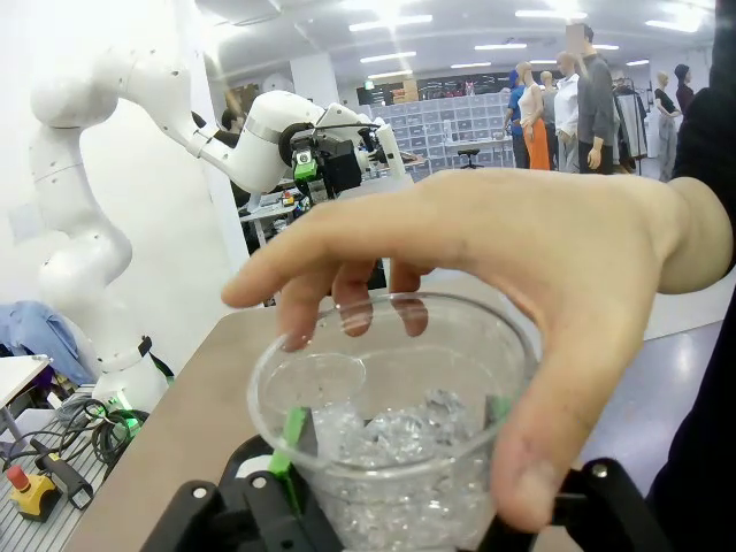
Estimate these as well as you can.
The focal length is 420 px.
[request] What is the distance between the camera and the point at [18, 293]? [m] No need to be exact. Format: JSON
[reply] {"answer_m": 2.0}
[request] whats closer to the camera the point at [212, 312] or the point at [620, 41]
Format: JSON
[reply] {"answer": "point at [212, 312]"}
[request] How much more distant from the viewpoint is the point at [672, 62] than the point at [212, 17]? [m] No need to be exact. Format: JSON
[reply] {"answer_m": 1.3}
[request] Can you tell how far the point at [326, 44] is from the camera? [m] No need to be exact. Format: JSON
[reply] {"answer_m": 4.7}
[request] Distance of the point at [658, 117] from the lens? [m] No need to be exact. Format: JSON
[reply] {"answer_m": 3.9}
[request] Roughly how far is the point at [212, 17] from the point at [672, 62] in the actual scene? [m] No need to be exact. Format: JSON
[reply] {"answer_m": 6.7}
